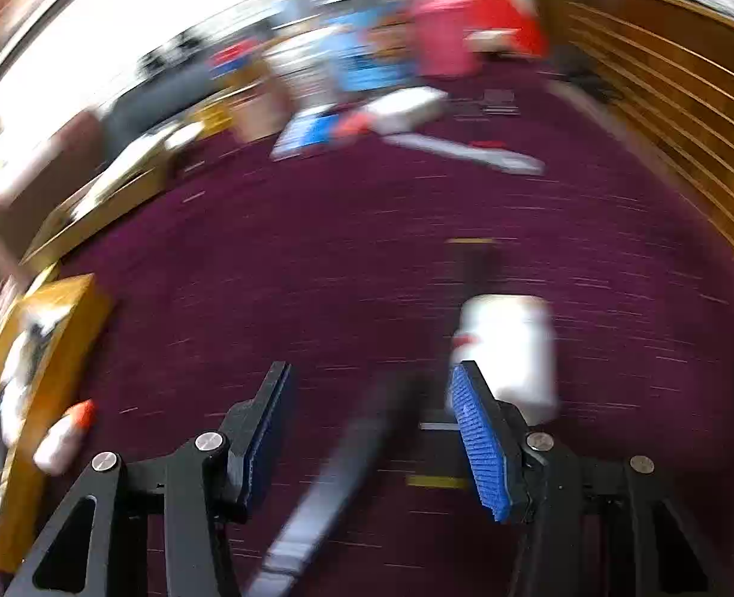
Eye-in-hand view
Distance of the small white bottle located at (x=512, y=346) relative to the spot at pixel (x=630, y=462)? Give it in metres. Digits only.
0.089
